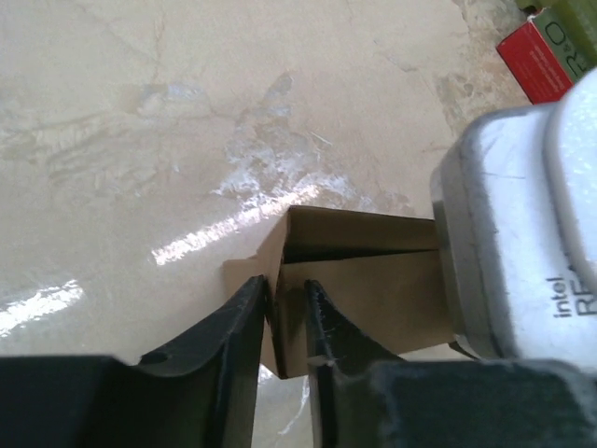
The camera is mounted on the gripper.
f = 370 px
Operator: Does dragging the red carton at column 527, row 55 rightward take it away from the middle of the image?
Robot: yes
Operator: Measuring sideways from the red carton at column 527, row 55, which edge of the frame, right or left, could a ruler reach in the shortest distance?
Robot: right
